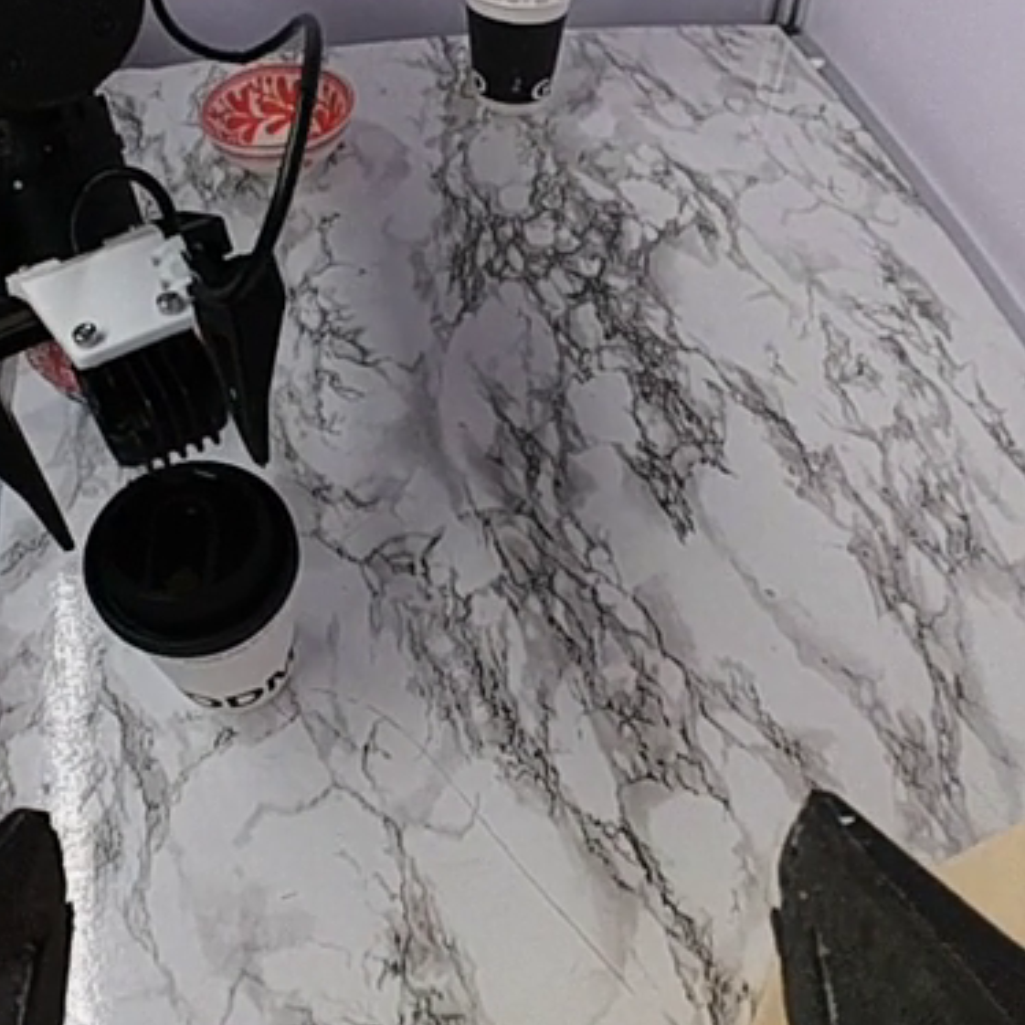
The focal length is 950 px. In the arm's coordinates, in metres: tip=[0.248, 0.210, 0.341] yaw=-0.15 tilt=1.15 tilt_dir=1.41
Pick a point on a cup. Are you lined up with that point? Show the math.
Cup: at (198, 593)
Going straight down, the gripper lands at: (409, 1011)
Offset right in the image ~ -0.080 m
Offset up in the image ~ 0.148 m
Image right, in the arm's axes = (cos(yaw), sin(yaw)) = (cos(-0.15), sin(-0.15)) = (0.989, -0.149)
Image up, in the arm's axes = (-sin(yaw), cos(yaw)) = (0.149, 0.989)
Move = offset right * image right + offset up * image up = -0.080 * (0.989, -0.149) + 0.148 * (0.149, 0.989) = (-0.057, 0.158) m
Target = tip + move = (0.248, 0.210) + (-0.057, 0.158) = (0.191, 0.368) m
Distance to move = sqrt((-0.057)**2 + 0.158**2) = 0.168 m
Lined up (within 0.02 m)? 0.168 >= 0.02, so no
